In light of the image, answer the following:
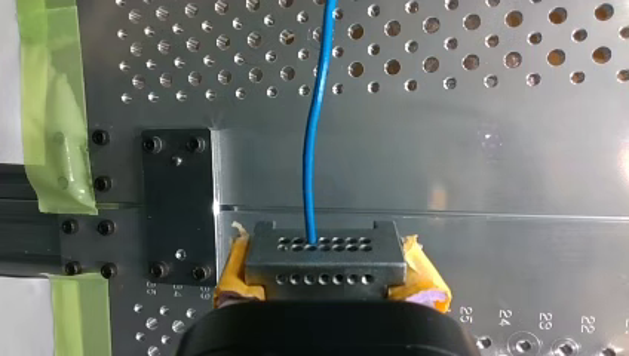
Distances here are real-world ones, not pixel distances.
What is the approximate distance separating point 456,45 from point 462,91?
2.4 cm

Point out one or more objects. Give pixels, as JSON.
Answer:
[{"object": "blue cable", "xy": [313, 134]}]

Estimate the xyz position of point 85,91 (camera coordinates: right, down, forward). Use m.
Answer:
(-0.153, -0.066, 0.296)

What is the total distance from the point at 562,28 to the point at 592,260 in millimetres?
116

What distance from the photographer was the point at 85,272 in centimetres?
31.3

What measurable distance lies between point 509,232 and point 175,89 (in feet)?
0.695

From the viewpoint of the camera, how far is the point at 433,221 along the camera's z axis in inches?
9.70

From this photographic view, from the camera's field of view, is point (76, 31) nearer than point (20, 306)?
Yes

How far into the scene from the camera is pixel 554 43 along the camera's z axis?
221mm

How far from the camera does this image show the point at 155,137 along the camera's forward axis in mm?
281

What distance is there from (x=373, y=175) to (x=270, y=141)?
64 mm

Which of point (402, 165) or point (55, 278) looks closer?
point (402, 165)

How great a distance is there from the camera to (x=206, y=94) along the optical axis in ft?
0.900

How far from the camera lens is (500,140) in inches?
9.16

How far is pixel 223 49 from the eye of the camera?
268mm

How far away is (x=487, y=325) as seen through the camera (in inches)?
9.64

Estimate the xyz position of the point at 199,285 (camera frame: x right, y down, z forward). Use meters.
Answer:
(-0.074, 0.060, 0.284)

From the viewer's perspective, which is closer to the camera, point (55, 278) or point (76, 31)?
point (76, 31)
